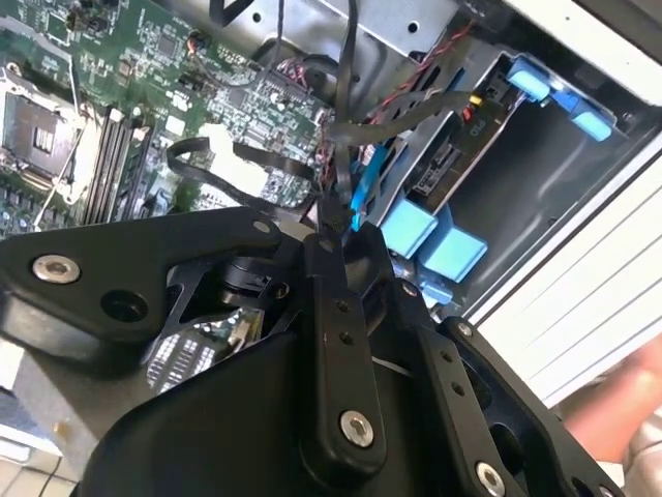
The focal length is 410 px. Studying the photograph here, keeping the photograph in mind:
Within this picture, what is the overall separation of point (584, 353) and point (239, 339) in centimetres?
37.1

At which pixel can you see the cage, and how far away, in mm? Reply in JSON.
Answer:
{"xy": [522, 155], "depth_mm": 241}

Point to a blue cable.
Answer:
(362, 191)

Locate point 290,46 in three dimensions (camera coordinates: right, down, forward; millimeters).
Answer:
(-29, -146, 295)

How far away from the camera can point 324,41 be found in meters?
0.291

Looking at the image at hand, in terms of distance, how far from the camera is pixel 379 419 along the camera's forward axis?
0.067 metres

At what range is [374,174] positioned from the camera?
9.68 inches

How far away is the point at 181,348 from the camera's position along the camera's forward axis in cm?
43.2

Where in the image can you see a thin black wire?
(344, 87)

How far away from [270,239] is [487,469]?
0.070 metres

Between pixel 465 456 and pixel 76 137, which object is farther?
pixel 76 137

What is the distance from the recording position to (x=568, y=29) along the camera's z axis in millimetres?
138

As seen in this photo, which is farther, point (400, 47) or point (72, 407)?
point (400, 47)

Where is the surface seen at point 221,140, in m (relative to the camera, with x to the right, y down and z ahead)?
(-0.057, -0.056, 0.214)

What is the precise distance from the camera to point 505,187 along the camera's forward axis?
24.2 cm

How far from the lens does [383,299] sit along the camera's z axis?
0.120 metres

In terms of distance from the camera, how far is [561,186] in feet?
0.667

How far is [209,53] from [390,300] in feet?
0.838

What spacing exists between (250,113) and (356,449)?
0.290 metres

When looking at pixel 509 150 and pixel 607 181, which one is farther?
pixel 509 150
